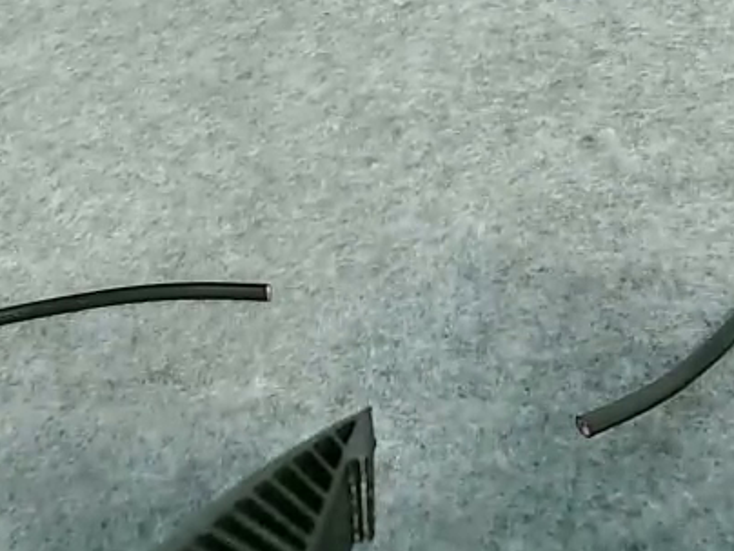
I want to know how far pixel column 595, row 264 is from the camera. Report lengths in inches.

Looks like 9.0 inches.

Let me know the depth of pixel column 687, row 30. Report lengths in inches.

The camera is 11.2 inches from pixel column 687, row 30.

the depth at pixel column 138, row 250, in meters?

It's 0.273 meters away.

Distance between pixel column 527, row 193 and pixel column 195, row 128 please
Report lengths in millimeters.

About 128 millimeters apart.

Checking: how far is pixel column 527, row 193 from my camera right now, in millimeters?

The depth is 252 millimeters.

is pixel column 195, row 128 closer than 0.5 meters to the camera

Yes.

